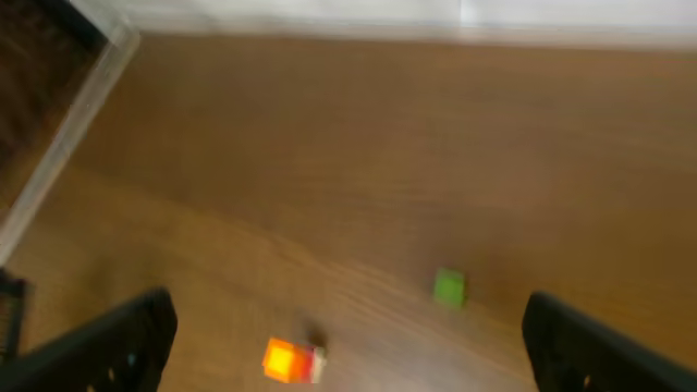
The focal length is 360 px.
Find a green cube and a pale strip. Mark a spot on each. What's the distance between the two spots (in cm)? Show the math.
Green cube: pixel (449, 285), depth ≈ 36.9 cm
Pale strip: pixel (65, 130), depth ≈ 76.9 cm
Offset in the image plane ≈ 75.6 cm
Depth offset = 76.9 − 36.9 = 40.0 cm
Total distance = √(offset in the image plane² + depth offset²) = √(75.6² + 40.0²) = 85.5 cm
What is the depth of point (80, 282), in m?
0.57
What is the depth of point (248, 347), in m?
0.43
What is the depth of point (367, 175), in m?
0.49
